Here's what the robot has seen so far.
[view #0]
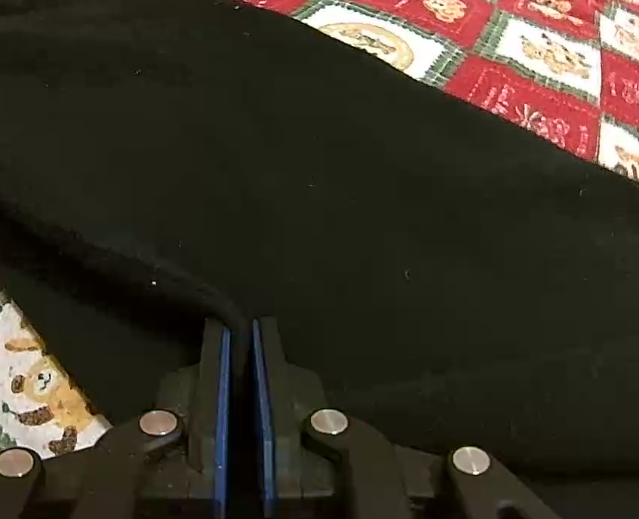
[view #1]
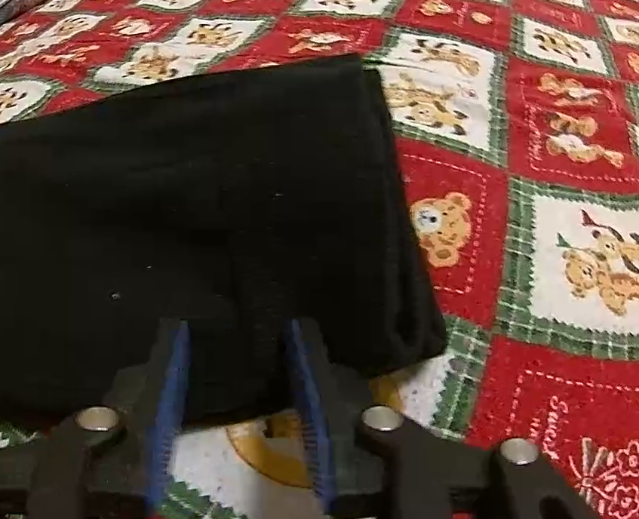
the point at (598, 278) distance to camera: 16.4 centimetres.
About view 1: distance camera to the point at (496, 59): 29.4 centimetres.
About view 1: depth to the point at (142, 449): 7.1 centimetres.
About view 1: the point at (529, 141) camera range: 22.7 centimetres.
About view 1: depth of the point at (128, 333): 12.6 centimetres.
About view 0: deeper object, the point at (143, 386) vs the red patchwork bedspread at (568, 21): The red patchwork bedspread at (568, 21).
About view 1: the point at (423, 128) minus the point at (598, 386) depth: 9.5 centimetres.
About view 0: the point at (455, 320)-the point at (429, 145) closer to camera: The point at (455, 320).
